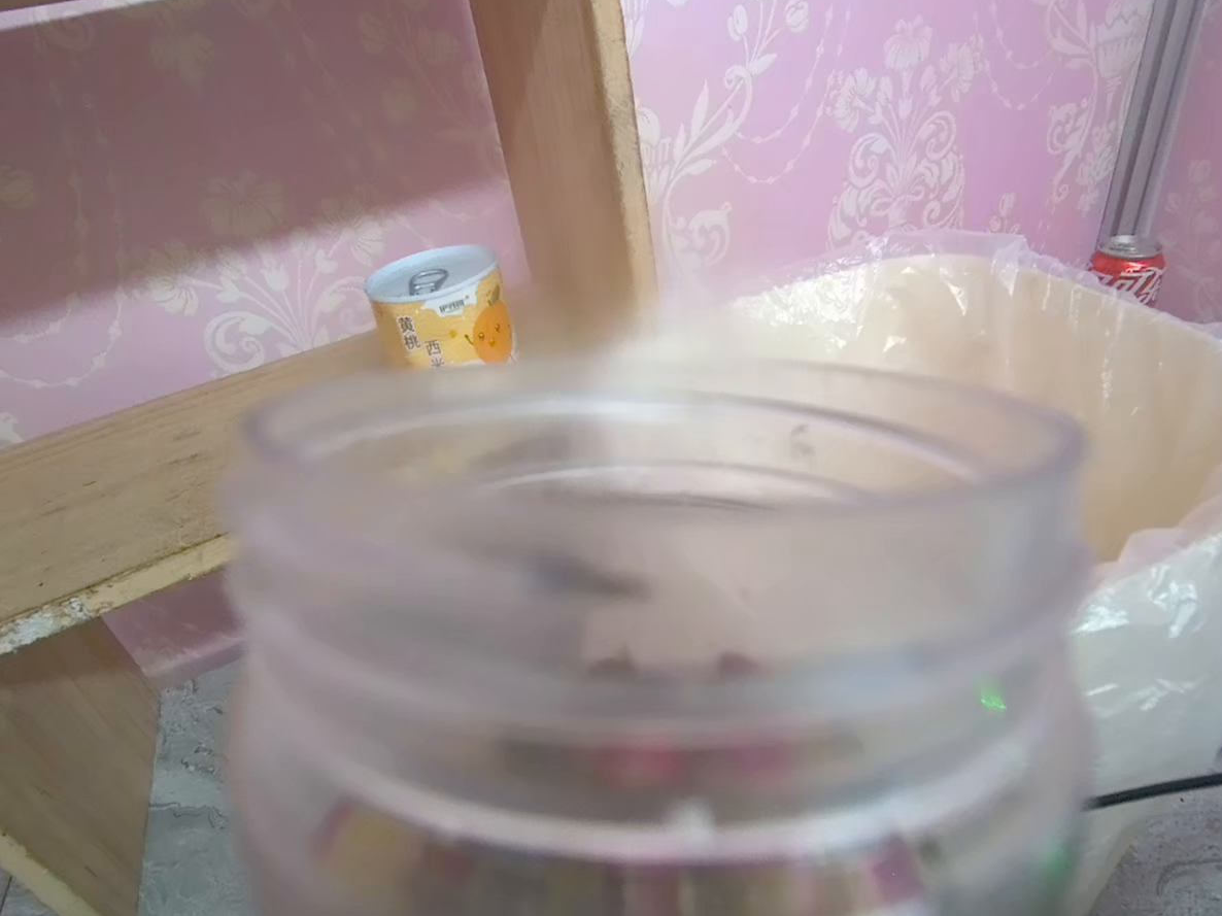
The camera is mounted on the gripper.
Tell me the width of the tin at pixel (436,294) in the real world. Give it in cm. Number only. 6.8
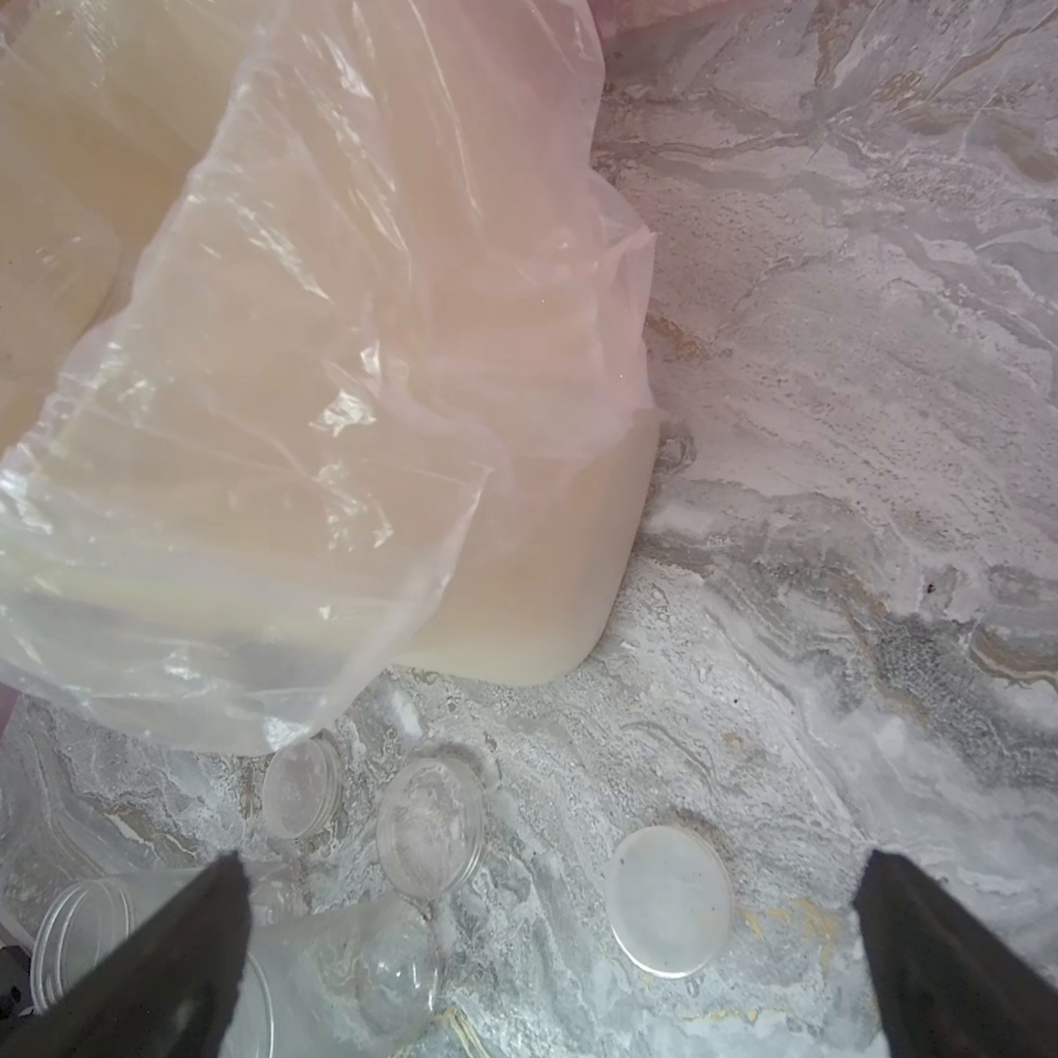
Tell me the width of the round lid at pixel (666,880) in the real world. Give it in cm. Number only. 5.7
